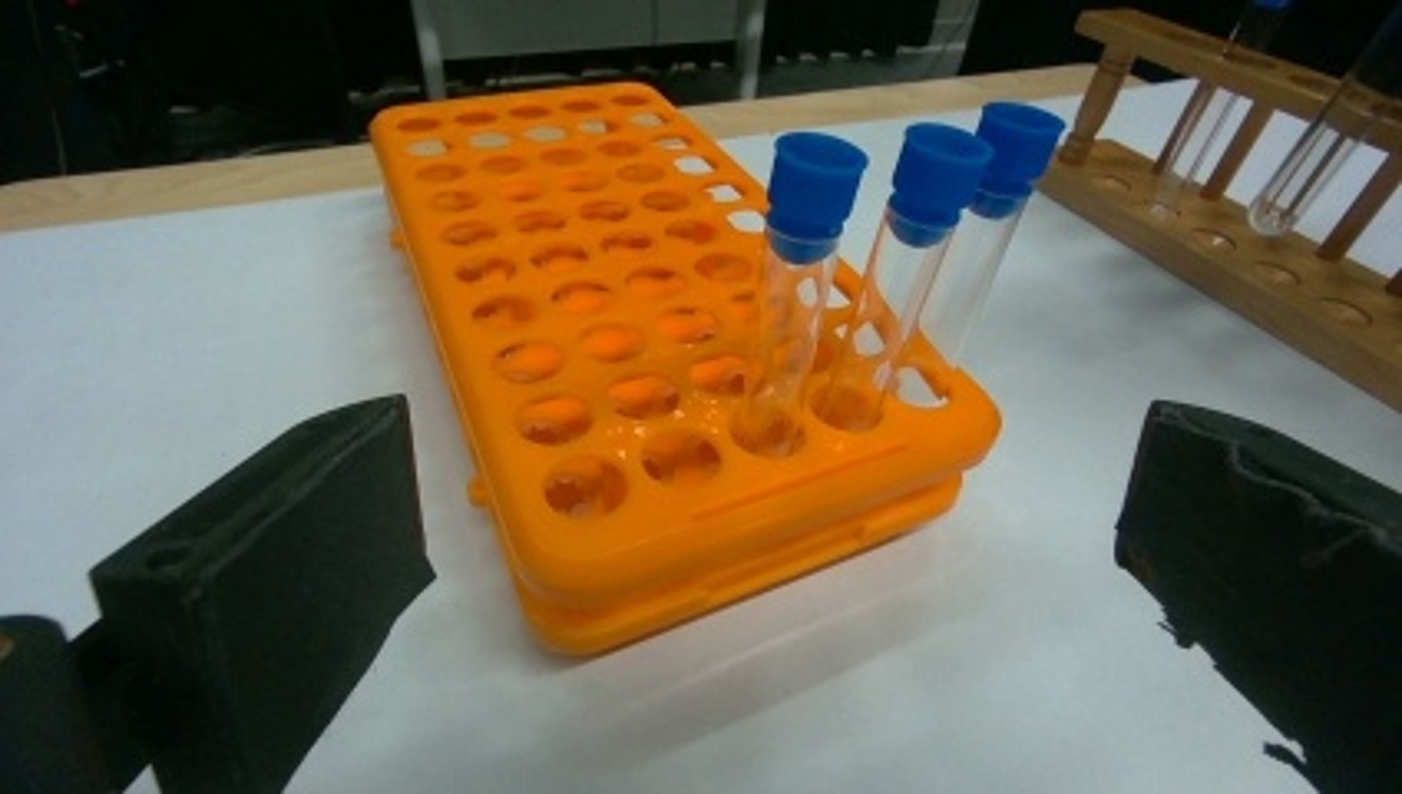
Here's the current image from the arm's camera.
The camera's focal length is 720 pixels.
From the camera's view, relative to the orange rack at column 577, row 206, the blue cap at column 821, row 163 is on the right.
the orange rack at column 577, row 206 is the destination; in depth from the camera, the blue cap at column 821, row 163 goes farther
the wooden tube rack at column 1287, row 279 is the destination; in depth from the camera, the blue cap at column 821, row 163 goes farther
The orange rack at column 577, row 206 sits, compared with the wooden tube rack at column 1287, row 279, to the left in the photo.
